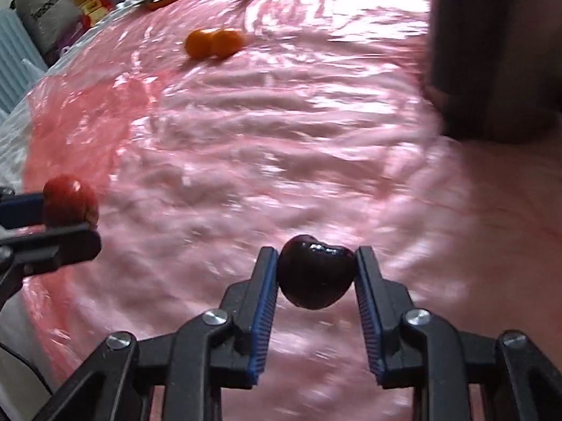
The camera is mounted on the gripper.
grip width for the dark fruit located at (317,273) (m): 0.03
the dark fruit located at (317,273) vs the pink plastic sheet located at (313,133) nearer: dark fruit
